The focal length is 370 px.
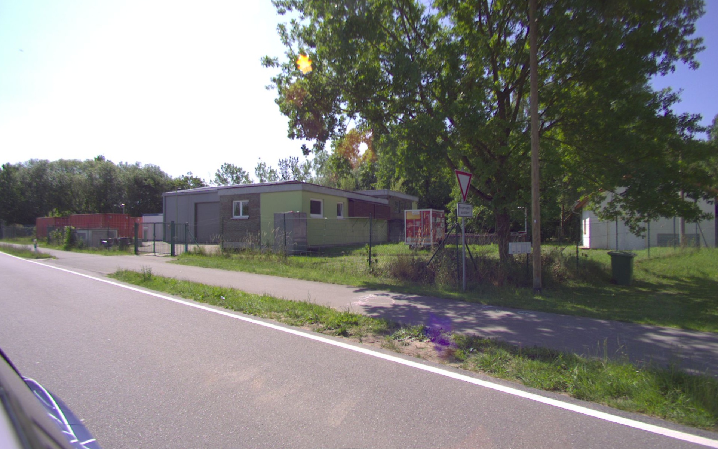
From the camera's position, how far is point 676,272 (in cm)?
1372

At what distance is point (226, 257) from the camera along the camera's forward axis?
17.1 m

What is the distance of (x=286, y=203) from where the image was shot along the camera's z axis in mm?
21506

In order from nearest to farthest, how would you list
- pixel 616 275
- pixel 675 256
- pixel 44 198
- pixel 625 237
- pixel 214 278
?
pixel 214 278 → pixel 616 275 → pixel 675 256 → pixel 625 237 → pixel 44 198

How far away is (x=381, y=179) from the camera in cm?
5620

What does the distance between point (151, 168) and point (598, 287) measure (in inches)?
3244

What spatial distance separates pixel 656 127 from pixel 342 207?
16924mm

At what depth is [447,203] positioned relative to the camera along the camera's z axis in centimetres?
4873

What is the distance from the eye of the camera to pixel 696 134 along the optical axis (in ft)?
34.9

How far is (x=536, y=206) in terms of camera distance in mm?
9147

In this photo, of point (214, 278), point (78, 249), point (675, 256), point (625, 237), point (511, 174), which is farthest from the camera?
point (78, 249)

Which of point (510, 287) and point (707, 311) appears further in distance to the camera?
point (510, 287)

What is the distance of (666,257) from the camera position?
15.8m

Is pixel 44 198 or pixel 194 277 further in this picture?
pixel 44 198

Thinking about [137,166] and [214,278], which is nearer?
[214,278]

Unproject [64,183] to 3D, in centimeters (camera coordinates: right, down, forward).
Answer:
(-5559, -746, 7192)

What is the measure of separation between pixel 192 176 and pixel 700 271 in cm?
8167

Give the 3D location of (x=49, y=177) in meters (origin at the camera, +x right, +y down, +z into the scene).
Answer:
(-56.87, -8.24, 69.91)

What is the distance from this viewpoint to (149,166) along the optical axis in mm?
78431

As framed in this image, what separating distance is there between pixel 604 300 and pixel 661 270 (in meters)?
7.94

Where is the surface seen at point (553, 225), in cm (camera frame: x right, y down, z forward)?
(2837, 28, 5297)

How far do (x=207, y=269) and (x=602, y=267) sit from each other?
1430 centimetres

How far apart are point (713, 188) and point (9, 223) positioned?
3574 inches
